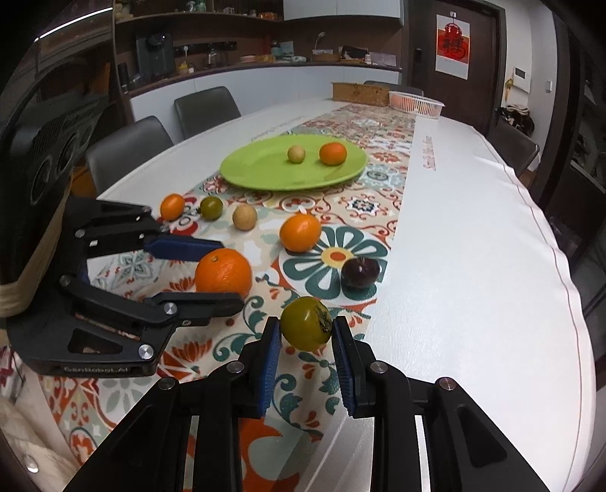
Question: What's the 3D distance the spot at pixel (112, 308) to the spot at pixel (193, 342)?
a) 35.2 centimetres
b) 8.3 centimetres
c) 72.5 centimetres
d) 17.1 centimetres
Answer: b

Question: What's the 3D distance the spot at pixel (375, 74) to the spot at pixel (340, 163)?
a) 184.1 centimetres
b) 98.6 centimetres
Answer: a

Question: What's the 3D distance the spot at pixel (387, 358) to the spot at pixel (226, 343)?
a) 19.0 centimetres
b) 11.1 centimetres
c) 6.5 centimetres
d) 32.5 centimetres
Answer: b

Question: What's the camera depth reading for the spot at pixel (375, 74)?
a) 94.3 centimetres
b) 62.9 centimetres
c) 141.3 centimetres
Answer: c

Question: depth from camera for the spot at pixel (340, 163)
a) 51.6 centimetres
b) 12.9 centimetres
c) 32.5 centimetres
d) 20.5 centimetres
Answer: c

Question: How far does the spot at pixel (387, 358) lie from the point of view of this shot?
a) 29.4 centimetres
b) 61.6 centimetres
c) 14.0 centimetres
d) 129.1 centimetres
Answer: c

